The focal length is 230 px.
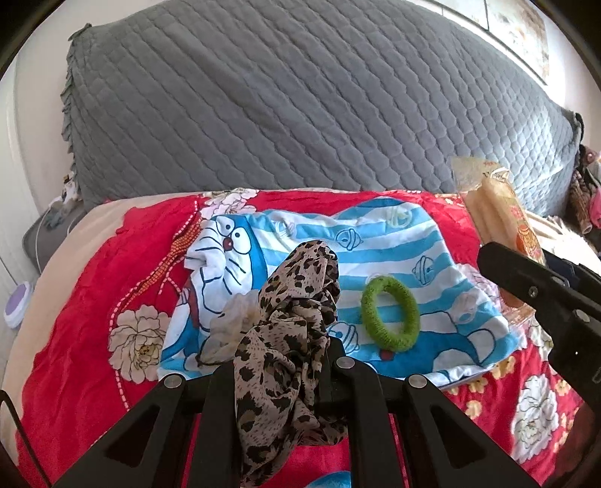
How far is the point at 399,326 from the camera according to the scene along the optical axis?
22.2cm

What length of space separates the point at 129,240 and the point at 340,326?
350 mm

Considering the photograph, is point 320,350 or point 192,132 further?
point 192,132

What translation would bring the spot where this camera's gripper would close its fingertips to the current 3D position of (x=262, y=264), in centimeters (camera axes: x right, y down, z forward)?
(-4.4, -2.5, 16.4)

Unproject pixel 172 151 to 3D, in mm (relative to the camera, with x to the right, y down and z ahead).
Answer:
(-280, -238, 432)

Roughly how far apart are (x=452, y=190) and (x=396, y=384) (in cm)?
63.9

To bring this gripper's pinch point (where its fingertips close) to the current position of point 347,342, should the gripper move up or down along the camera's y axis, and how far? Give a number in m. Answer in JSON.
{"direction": "down", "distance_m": 0.049}

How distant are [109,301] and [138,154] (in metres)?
0.386

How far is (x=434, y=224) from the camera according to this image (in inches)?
10.90

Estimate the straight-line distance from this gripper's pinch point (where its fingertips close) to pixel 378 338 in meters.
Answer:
0.112

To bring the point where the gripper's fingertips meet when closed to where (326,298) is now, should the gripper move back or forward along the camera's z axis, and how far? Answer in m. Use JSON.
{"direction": "back", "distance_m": 0.030}

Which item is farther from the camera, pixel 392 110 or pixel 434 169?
pixel 434 169

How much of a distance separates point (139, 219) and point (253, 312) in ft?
1.072

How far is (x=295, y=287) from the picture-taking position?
9.7cm

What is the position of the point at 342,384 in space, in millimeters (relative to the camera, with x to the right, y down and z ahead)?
(16, 45, 72)

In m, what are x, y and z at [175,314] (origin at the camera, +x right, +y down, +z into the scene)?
(-0.110, 0.052, 0.186)

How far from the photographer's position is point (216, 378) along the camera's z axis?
0.065 m

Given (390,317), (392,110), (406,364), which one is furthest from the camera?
(392,110)

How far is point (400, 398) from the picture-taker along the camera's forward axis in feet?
0.209

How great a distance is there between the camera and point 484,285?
0.813ft

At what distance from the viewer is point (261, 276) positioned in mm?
283

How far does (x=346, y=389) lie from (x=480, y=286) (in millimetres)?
301

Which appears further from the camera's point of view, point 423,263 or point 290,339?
point 423,263

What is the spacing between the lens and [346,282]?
268 millimetres

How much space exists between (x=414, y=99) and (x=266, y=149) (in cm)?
36.9

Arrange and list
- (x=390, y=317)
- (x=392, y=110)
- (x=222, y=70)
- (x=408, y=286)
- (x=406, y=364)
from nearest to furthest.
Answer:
(x=406, y=364) < (x=390, y=317) < (x=408, y=286) < (x=222, y=70) < (x=392, y=110)

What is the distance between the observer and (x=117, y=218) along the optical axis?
1.255ft
